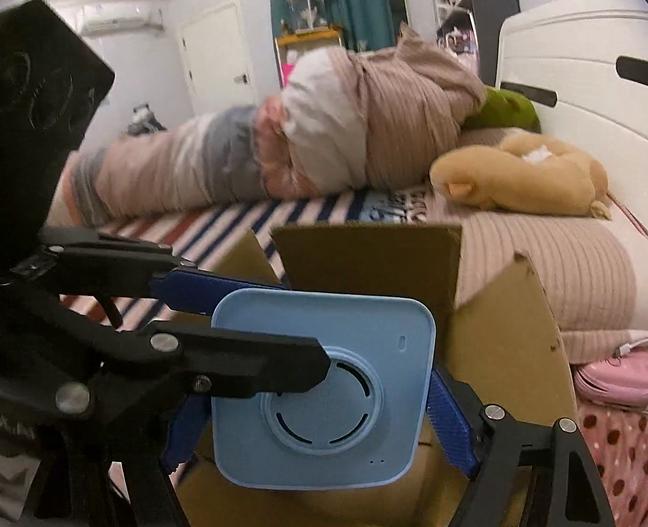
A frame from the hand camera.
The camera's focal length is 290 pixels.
Measured from the camera, the rolled quilt at (318, 136) is 528 millimeters away.
In camera coordinates, the surface at (121, 117) has a depth of 1983 millimeters.
The estimated depth of the surface at (158, 87) from the camera is 2341 millimeters.
The surface at (530, 140) and the surface at (107, 123) differ in depth, and the closer of them is the surface at (530, 140).
Between the surface at (107, 123) and the rolled quilt at (318, 136), the distance is 2627 millimeters.
Measured from the camera, the closer of the surface at (157, 208) and the surface at (436, 89) is the surface at (436, 89).
The estimated depth of the surface at (242, 296) from the camera is 94 millimeters.
